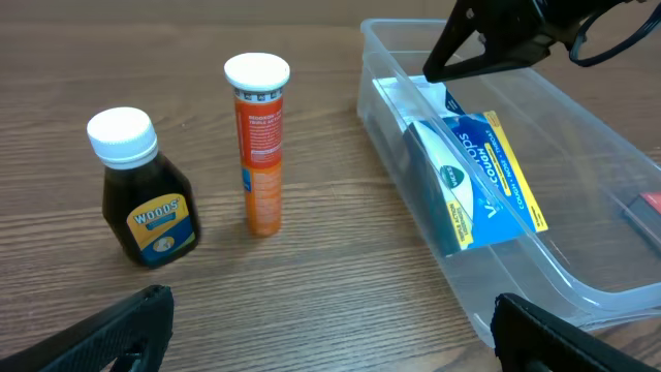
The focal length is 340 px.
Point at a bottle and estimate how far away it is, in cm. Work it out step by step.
Pixel: (150, 211)
Endpoints: (102, 207), (173, 165)
Apparent size = sqrt((173 - 102)^2 + (207 - 165)^2) = 82 px
Real size ≈ 4.6 cm
Distance = focal length * real size / apparent size = 340 * 4.6 / 82 = 19.1 cm
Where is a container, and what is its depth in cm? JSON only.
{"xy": [581, 268], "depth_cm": 27.7}
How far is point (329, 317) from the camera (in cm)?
22.5
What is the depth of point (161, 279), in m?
0.230
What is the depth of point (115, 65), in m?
0.411
